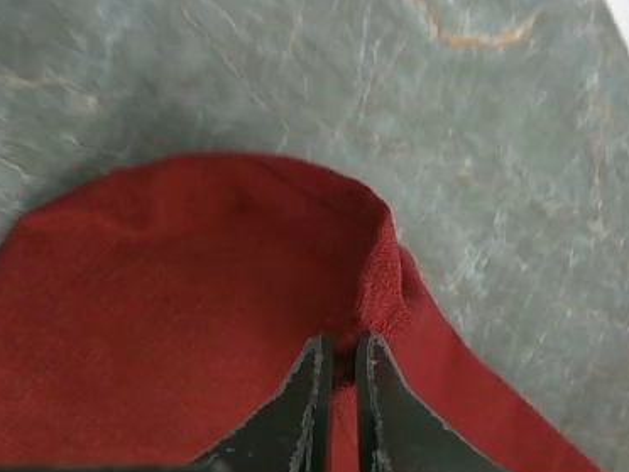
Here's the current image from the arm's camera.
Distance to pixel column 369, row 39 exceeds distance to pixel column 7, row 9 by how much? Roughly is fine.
86 millimeters.
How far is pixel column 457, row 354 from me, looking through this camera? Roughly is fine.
371 millimeters.
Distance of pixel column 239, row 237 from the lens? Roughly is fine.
272 millimeters.
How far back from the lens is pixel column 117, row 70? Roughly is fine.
239 millimeters.
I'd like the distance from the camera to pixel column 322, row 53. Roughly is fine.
288 millimeters.
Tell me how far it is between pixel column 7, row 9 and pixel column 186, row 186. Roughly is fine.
82 millimeters.
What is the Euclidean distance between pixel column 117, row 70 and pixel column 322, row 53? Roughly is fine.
90 millimeters.
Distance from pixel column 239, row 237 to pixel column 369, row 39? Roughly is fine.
109 millimeters.
